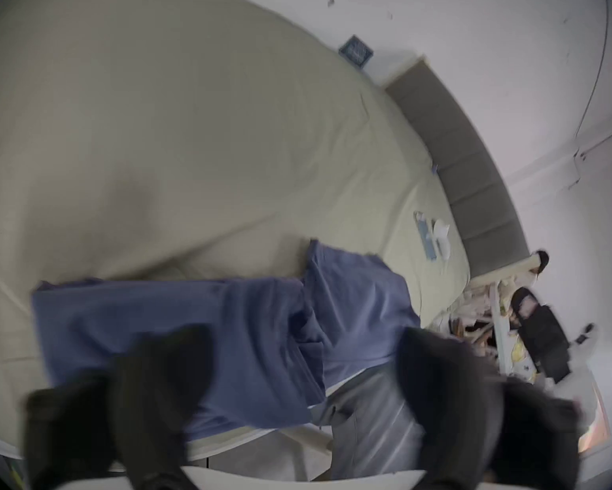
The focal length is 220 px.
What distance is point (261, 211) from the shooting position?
24.8 centimetres

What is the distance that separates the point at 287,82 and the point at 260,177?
0.273 meters

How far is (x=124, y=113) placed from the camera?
0.159 m

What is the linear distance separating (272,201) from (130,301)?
18.8 centimetres

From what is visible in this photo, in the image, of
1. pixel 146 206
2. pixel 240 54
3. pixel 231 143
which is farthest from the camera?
pixel 240 54

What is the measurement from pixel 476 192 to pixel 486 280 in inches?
14.44

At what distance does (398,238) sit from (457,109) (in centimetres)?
83.9

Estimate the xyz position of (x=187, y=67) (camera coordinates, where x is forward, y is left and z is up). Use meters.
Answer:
(0.226, 0.174, 0.255)

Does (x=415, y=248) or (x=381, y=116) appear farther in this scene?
(x=381, y=116)

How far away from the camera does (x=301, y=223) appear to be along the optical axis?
0.933 feet

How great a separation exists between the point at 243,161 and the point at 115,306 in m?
0.206

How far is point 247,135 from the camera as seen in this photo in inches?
10.50

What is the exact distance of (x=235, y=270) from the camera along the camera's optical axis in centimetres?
20.7

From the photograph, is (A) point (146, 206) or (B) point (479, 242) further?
(B) point (479, 242)

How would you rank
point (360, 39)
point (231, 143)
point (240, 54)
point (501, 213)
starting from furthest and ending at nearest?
point (360, 39), point (501, 213), point (240, 54), point (231, 143)

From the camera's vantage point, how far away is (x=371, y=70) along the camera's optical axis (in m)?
0.984

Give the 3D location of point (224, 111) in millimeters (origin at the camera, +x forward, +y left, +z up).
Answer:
(251, 110, 177)

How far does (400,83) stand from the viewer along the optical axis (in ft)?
3.116

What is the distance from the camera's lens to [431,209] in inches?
27.68

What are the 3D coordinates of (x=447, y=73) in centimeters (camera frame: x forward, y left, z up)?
(99.6, -95.2, 112.7)

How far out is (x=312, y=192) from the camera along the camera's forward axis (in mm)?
316

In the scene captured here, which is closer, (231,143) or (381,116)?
(231,143)

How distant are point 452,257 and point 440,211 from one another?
18.5cm
